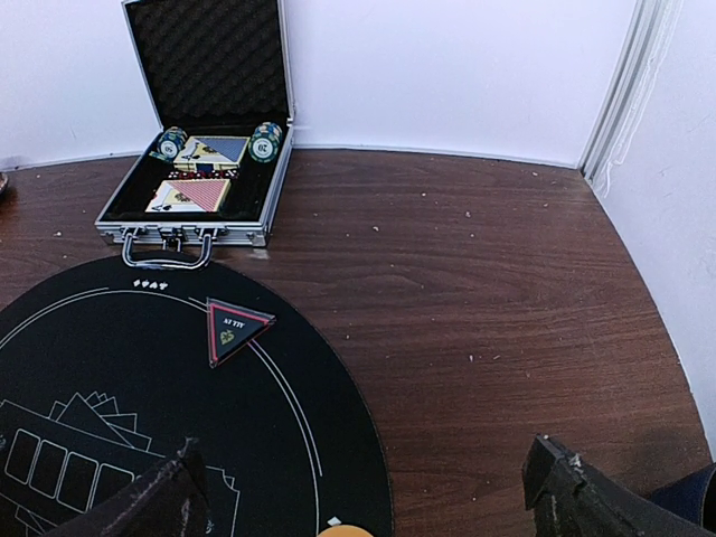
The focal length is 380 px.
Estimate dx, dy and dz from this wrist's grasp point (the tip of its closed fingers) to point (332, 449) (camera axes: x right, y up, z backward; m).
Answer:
(-0.024, -0.078, -0.159)

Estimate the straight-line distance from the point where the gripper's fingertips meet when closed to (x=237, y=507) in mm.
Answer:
190

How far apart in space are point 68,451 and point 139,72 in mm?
482

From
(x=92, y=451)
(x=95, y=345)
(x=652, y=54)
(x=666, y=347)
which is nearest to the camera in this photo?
(x=92, y=451)

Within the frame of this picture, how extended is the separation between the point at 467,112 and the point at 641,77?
27.7 centimetres

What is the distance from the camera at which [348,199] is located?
438 millimetres

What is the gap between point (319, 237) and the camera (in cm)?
39.4

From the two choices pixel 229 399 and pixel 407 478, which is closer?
pixel 407 478

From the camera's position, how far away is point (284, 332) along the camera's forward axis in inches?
12.36

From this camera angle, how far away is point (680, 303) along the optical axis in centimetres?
36.6

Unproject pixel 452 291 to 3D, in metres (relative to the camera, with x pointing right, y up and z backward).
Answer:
(0.085, -0.025, -0.354)

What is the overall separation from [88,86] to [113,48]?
0.276 ft

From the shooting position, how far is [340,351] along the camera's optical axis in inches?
12.09

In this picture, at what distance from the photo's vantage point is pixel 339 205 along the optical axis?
16.93 inches

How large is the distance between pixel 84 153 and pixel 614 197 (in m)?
0.904

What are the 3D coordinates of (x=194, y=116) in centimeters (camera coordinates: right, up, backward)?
(-24.2, 21.3, -47.8)

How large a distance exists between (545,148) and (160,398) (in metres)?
0.596

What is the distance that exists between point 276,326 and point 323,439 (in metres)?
0.107

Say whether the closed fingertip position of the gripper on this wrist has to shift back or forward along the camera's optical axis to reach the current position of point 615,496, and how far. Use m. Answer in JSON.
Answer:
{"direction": "back", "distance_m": 0.036}

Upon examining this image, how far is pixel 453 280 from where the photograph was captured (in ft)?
1.190

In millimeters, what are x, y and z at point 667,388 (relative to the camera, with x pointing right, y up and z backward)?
(304, -123, -280)

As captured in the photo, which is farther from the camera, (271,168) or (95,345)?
(271,168)

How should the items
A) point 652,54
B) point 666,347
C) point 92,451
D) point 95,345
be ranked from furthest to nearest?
point 652,54 > point 666,347 > point 95,345 > point 92,451

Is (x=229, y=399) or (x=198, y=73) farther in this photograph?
(x=198, y=73)

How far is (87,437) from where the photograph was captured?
23.1 cm

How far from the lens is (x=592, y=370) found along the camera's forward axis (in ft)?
0.977

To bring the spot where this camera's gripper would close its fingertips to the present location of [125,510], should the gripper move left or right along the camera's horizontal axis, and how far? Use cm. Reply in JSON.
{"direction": "left", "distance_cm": 4.9}
